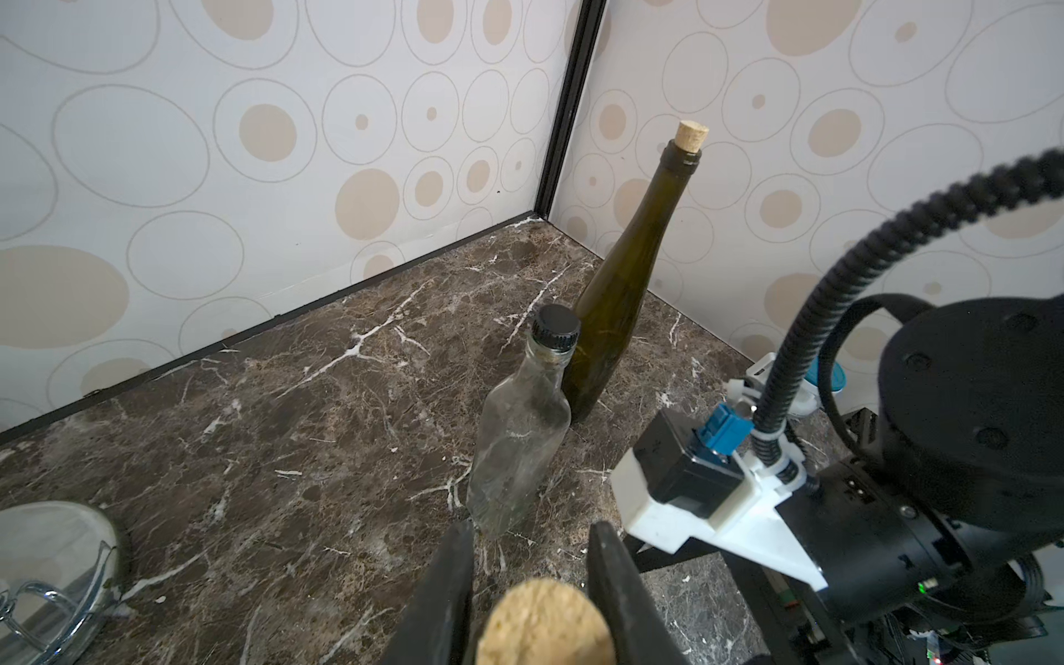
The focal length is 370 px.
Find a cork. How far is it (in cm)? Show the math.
Position in the image: (543, 625)
Endpoints: (486, 621), (605, 621)
Apparent span = 605 - 486 = 119 px
Actual span ≈ 2.0 cm
Depth = focal length · actual span / apparent span = 370 · 2.0 / 119 = 6.2 cm
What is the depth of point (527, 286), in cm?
66.7
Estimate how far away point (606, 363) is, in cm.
41.8
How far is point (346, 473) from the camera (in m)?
0.396
